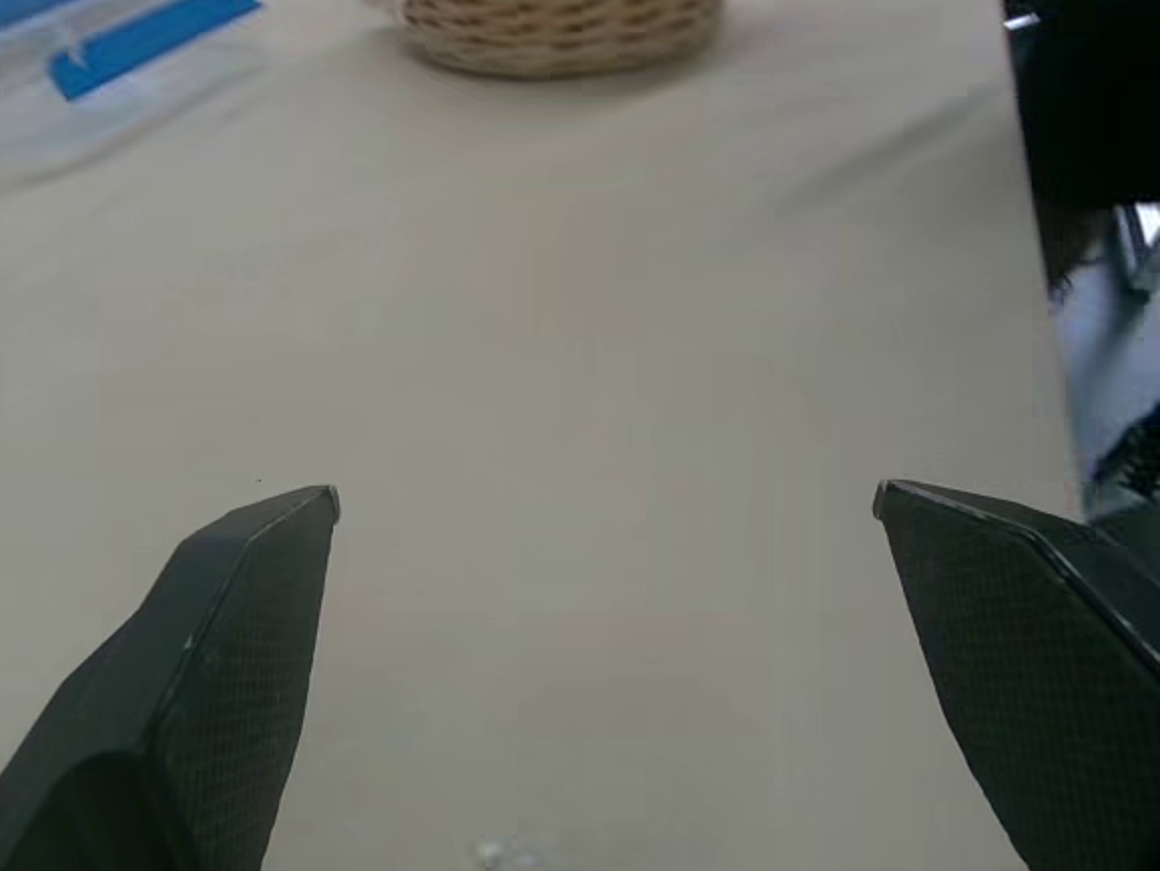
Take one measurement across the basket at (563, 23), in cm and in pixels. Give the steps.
Real size ≈ 16.9 cm
Endpoints: (402, 23), (719, 23)
Apparent size = 719 - 402 = 317 px
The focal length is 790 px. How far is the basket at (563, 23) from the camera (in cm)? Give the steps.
Depth = focal length × real size / apparent size = 790 × 16.9 / 317 = 42.1 cm
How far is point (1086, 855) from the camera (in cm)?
6.5
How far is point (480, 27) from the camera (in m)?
0.392
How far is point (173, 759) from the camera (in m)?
0.058
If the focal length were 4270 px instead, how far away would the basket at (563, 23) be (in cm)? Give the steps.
Depth = focal length × real size / apparent size = 4270 × 16.9 / 317 = 227.6 cm
